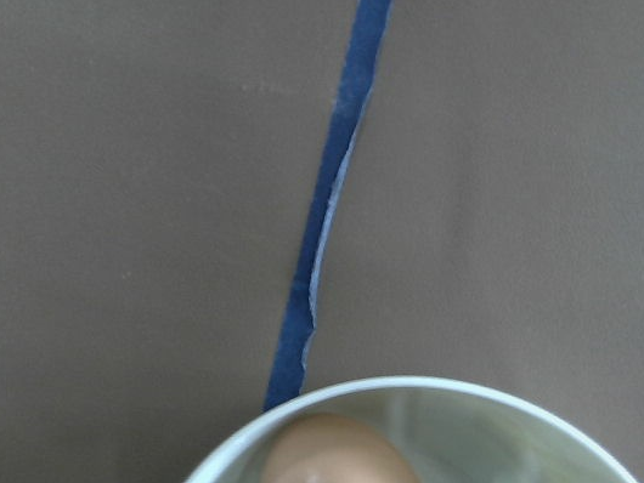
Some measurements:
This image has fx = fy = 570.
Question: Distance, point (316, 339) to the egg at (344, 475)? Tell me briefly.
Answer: My estimate is 5 cm.

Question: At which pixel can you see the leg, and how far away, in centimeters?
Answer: There isn't a leg in this view.

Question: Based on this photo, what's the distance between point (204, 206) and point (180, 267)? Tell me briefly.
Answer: They're about 2 cm apart.

